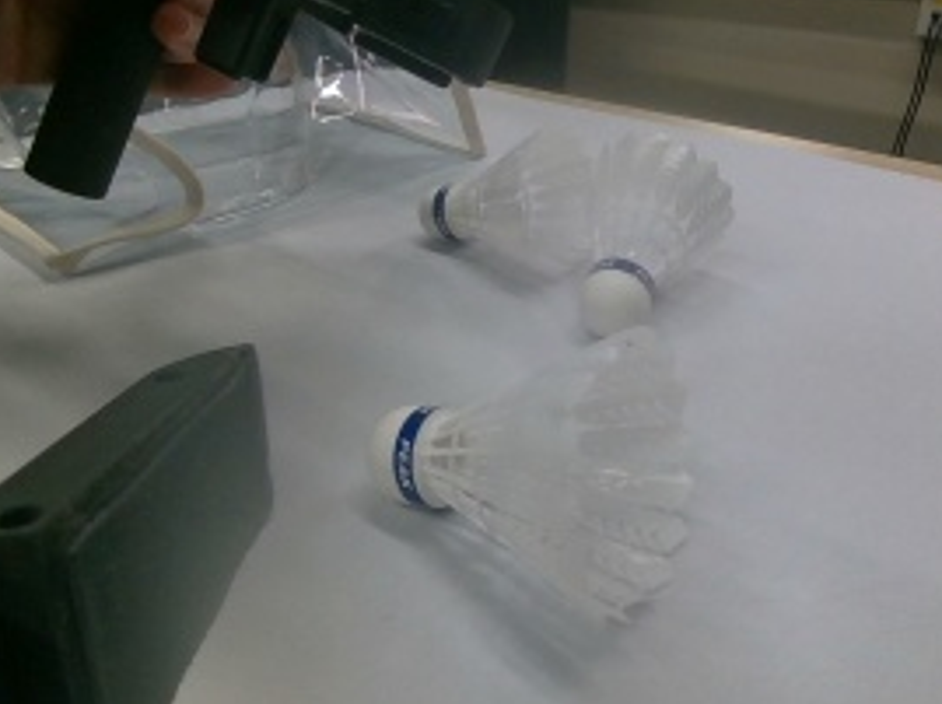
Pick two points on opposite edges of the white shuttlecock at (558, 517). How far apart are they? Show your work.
Physical size: about 5.2 cm
Opposite edges: (515, 392), (590, 610)
Size in pixels = sqrt((590 - 515)^2 + (610 - 392)^2) = 231 px
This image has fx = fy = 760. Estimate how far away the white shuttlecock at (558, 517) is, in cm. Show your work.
Distance = focal length * physical size / size in pixels = 760 * 5.2 / 231 = 17.1 cm
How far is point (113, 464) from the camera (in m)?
0.06
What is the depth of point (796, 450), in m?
0.22
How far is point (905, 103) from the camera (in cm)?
142.3
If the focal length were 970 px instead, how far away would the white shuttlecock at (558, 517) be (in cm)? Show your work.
Distance = focal length * physical size / size in pixels = 970 * 5.2 / 231 = 21.8 cm
